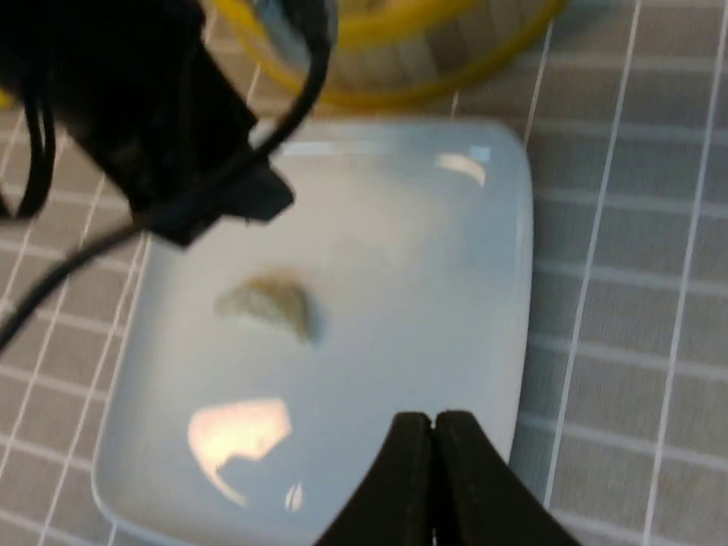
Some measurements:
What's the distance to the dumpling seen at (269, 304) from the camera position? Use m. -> roughly 0.402 m
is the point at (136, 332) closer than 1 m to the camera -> yes
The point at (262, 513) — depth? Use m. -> roughly 0.375 m
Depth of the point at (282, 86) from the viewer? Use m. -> roughly 0.456 m
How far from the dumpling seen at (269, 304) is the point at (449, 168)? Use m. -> roughly 0.130 m
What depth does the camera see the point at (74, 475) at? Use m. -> roughly 0.429 m
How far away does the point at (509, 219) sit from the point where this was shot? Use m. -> roughly 0.367 m
